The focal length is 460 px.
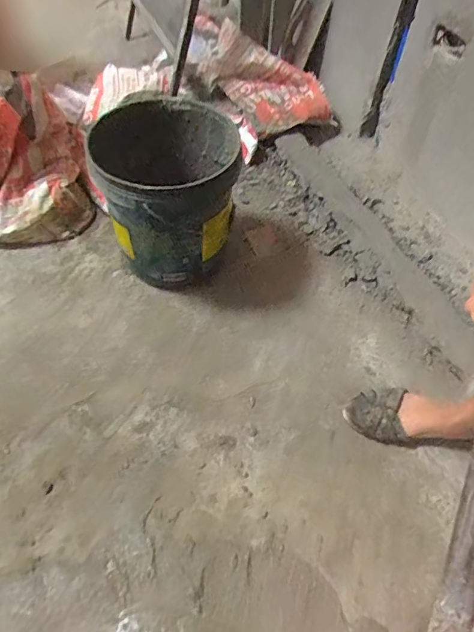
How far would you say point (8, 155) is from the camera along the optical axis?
1032mm

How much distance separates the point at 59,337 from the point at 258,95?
3.043 ft

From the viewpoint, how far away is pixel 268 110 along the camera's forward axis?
137.5 cm

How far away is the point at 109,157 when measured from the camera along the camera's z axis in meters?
0.956

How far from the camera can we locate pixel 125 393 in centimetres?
94.1

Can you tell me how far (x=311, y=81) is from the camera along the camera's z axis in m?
1.380

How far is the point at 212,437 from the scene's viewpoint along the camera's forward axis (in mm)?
897

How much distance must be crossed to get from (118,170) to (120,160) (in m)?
0.031

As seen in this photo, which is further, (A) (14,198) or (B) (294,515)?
(A) (14,198)

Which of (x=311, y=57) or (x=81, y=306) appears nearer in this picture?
(x=81, y=306)

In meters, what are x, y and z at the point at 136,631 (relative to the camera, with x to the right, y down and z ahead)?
(-0.154, 0.485, 0.706)

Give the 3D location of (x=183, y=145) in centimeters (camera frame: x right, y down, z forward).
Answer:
(-12.4, -39.3, 106.0)

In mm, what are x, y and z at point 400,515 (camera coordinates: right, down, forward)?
(296, 361, 832)

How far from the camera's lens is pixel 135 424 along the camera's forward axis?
91.0cm

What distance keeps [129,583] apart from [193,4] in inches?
52.17

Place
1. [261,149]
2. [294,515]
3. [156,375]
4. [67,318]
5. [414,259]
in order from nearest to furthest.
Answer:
[294,515] < [156,375] < [67,318] < [414,259] < [261,149]

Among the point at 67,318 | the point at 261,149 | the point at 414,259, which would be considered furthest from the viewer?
the point at 261,149

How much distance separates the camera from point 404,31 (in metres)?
1.132

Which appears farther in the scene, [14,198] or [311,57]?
[311,57]

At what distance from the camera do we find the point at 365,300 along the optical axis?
3.591 feet

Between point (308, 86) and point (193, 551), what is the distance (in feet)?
4.188

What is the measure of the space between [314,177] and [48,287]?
77.4 centimetres

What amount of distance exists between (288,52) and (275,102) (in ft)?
0.630
